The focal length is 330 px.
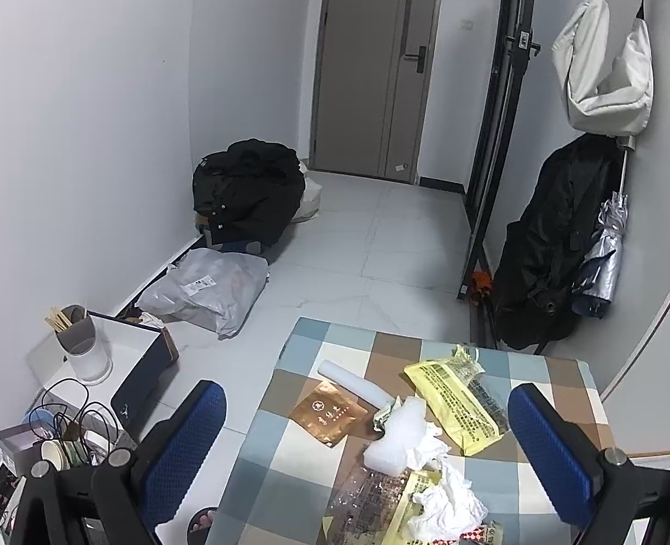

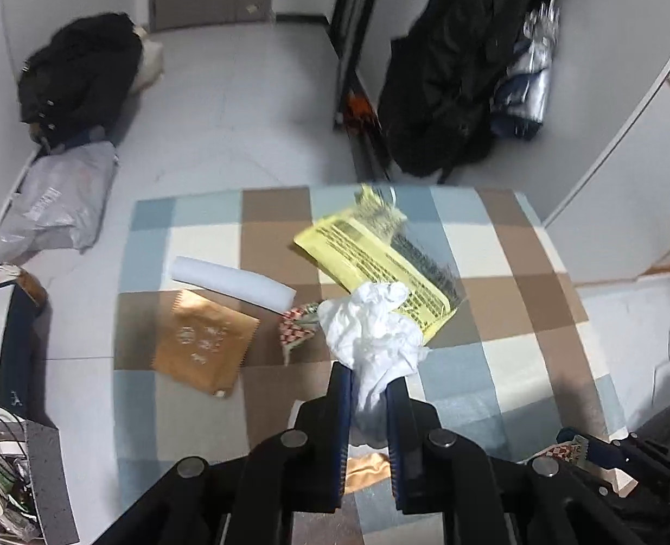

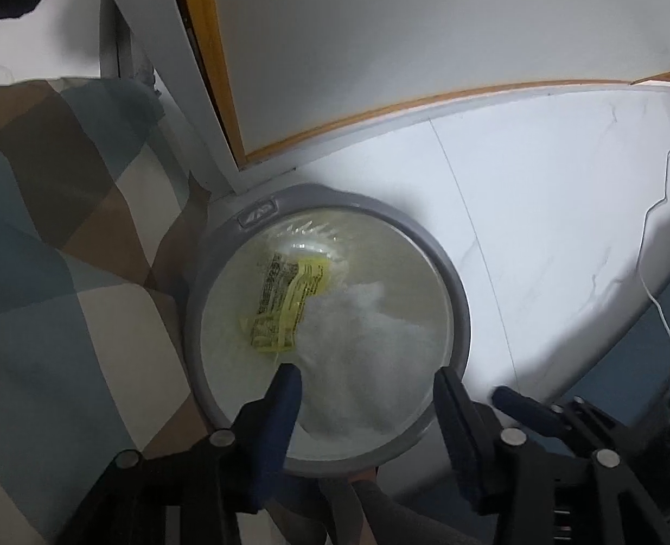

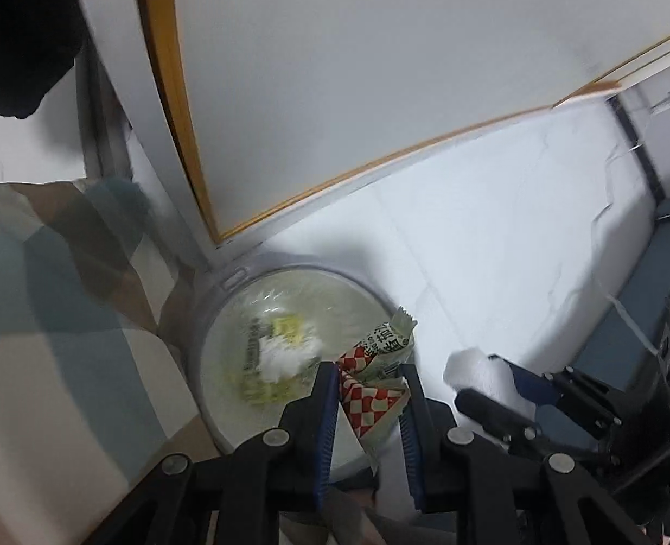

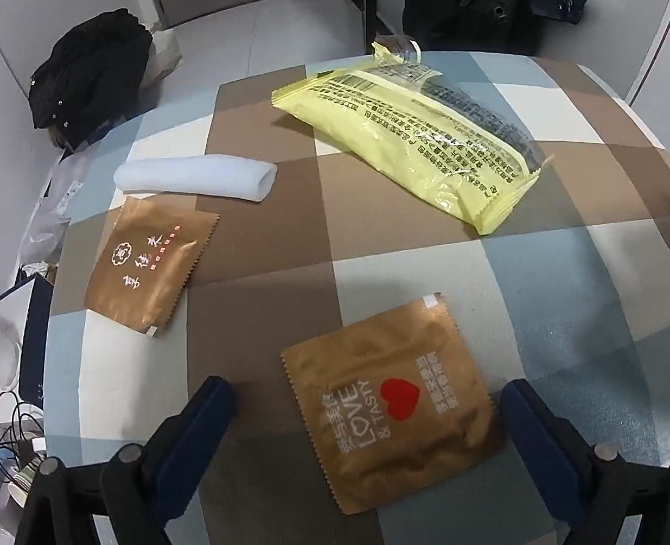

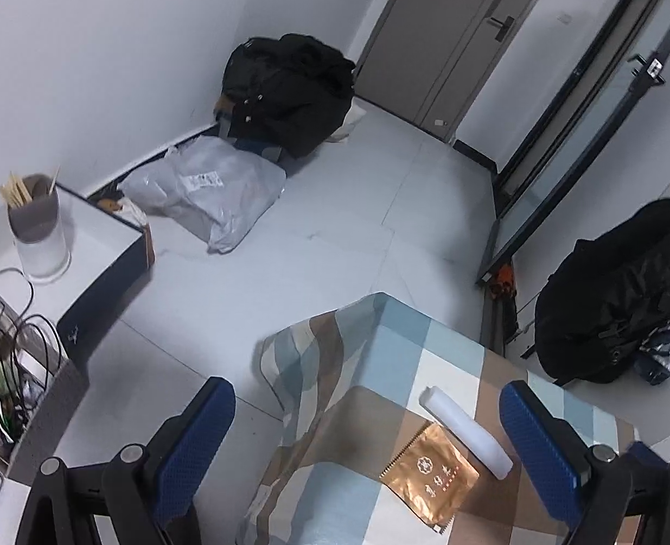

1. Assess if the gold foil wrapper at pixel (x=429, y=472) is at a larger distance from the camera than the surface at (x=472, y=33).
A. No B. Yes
A
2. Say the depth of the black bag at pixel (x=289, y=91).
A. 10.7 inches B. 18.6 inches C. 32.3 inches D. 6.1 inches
C
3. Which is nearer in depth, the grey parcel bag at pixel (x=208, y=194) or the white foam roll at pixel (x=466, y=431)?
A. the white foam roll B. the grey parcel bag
A
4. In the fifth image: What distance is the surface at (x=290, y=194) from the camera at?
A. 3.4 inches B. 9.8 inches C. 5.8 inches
C
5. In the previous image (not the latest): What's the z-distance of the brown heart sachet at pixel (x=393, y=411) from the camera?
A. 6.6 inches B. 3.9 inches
B
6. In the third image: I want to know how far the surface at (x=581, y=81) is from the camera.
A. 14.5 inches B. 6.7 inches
A
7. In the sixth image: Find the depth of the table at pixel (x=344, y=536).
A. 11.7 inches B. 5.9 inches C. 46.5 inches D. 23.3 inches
B
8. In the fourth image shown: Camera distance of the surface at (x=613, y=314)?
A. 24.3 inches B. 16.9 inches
A
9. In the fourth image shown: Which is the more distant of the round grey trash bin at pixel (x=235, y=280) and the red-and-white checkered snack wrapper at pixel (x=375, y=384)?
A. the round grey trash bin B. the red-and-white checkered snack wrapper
A
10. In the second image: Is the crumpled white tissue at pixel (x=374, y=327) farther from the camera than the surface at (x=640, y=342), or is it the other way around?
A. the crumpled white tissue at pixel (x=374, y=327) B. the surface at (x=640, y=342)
B
